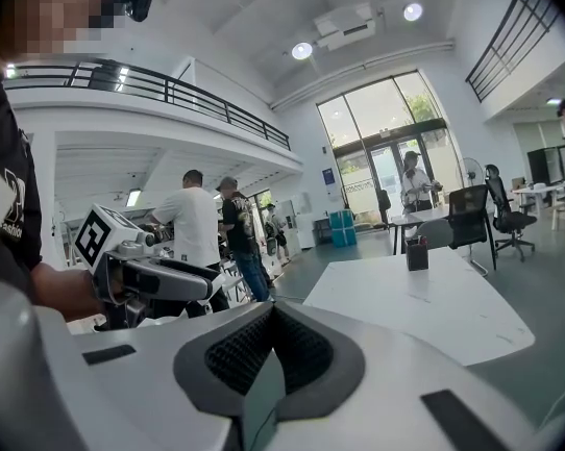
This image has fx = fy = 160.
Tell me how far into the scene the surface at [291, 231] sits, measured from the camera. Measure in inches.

Looks like 195.1 in.

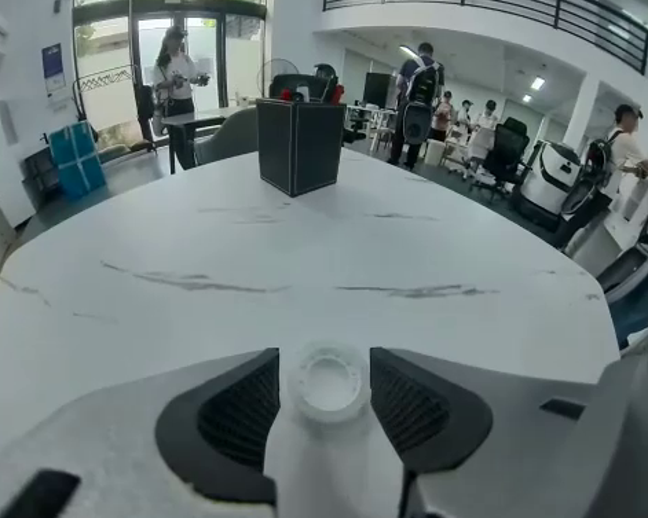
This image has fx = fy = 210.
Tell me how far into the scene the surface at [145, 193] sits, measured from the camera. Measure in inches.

Looks like 10.2 in.

